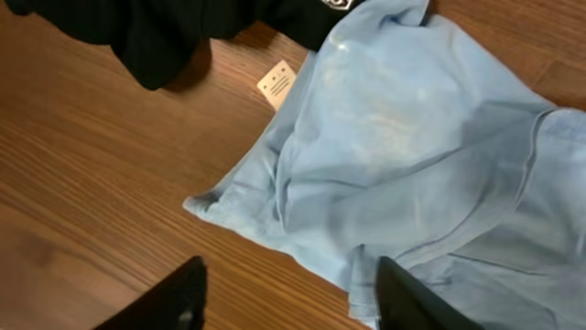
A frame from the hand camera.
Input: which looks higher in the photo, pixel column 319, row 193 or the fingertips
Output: Pixel column 319, row 193
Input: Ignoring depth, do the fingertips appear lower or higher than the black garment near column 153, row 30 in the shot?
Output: Lower
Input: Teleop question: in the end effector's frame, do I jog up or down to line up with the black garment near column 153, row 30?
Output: up
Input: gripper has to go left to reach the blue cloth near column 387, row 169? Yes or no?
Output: No
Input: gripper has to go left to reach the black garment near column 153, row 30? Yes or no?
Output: Yes
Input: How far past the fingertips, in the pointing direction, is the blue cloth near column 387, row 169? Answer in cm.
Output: 10.3
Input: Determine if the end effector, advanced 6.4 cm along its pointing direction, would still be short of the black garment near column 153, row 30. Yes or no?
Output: Yes
